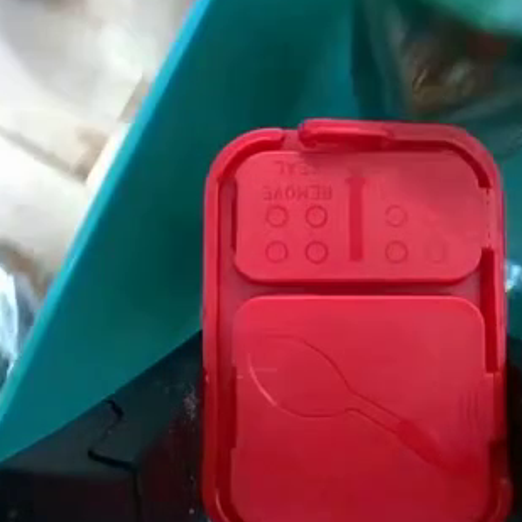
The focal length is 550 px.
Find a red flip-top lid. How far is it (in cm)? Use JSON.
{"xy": [355, 309], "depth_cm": 8.1}
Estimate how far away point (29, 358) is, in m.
0.108
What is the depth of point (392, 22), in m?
0.087
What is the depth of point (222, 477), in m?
0.082
